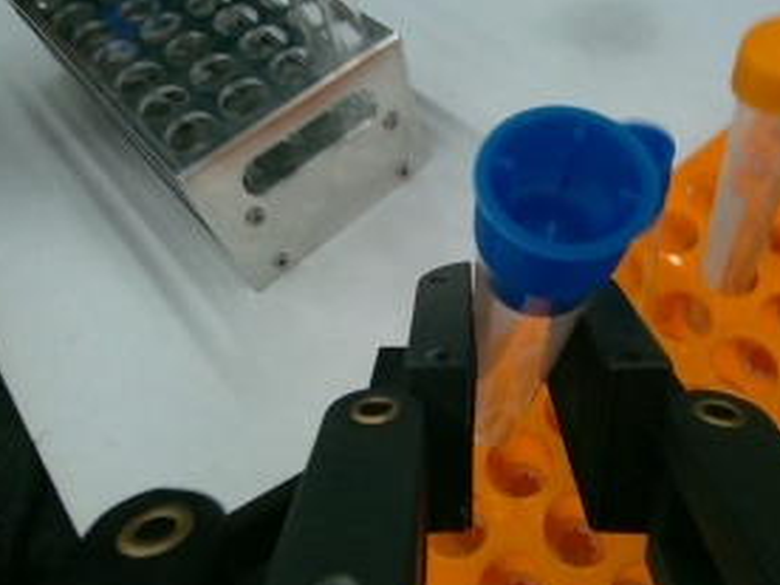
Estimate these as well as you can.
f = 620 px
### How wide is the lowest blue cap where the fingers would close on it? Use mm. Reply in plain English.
19 millimetres, roughly.

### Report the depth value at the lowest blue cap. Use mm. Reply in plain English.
Looks like 69 millimetres.

